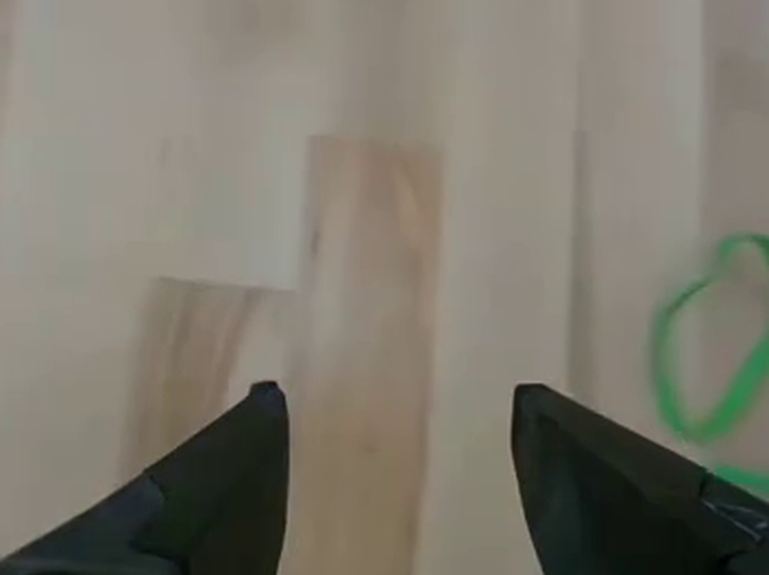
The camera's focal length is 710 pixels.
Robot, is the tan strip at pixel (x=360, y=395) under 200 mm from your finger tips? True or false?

true

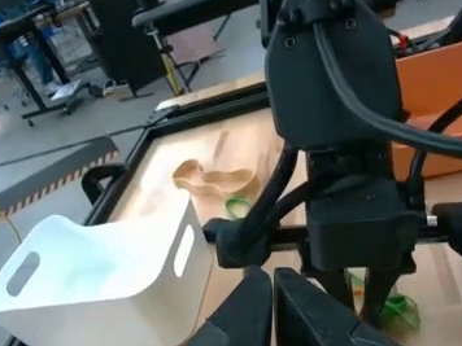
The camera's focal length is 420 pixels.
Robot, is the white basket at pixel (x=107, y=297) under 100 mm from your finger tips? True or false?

false

